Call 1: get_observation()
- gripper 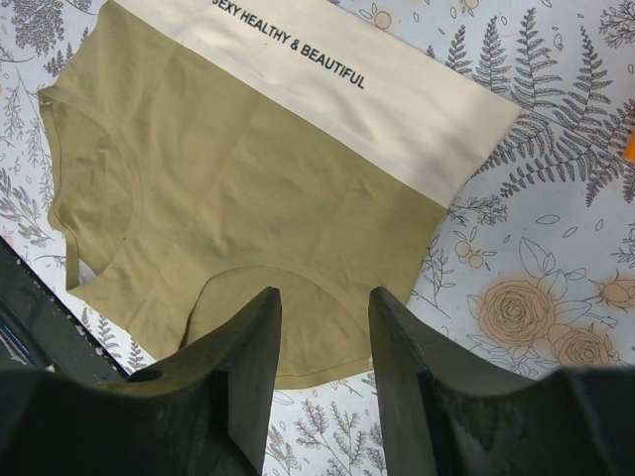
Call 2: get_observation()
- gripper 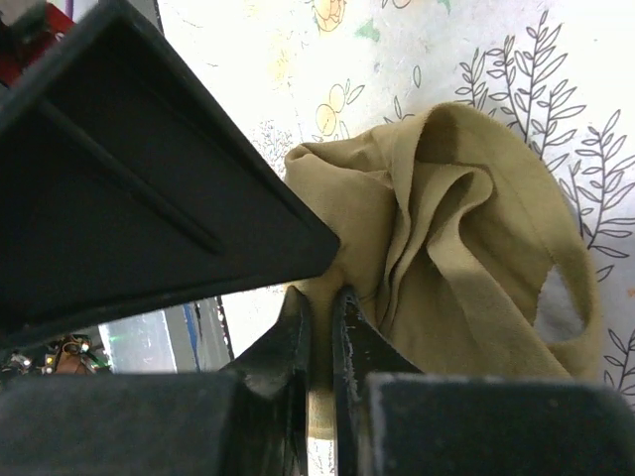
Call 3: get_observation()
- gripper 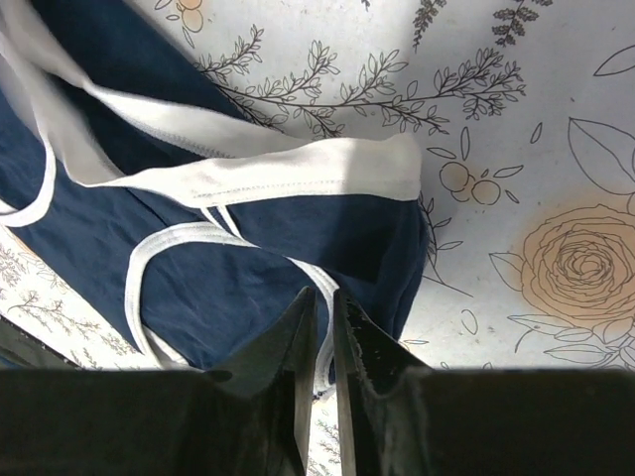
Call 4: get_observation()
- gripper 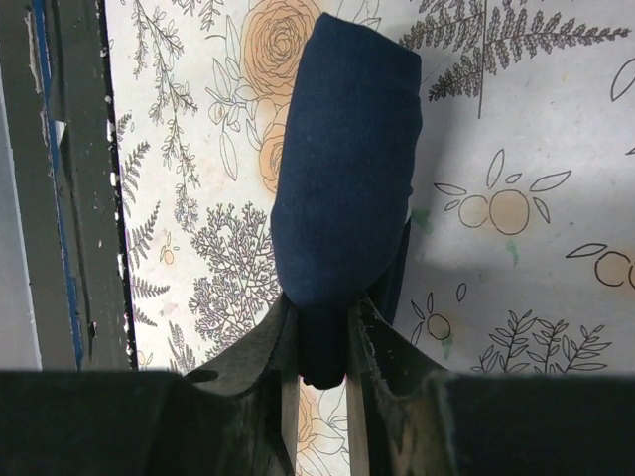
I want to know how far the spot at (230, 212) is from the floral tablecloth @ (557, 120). I'd say 12.7 cm.
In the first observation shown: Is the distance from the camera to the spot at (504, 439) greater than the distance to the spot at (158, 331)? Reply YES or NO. NO.
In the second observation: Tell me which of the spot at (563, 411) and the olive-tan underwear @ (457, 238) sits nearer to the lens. The spot at (563, 411) sits closer.
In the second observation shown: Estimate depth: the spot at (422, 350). 13.0 cm, roughly.
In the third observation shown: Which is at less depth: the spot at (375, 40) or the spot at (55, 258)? The spot at (375, 40), by the look of it.
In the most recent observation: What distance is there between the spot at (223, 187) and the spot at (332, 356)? They're about 9.5 cm apart.
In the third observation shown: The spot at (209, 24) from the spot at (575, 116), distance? 11.6 cm
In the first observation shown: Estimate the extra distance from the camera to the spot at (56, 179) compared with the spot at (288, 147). Something like 6.9 cm.
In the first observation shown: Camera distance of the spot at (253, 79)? About 29.6 cm from the camera.
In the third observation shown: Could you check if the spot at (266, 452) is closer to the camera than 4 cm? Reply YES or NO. NO.
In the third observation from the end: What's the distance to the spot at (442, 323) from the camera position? Somewhere near 12.5 cm.
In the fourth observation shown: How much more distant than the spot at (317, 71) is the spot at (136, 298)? 13.0 cm farther.
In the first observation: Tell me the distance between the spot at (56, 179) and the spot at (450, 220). Looks like 31.7 cm.
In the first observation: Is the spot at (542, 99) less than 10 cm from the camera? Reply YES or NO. NO.
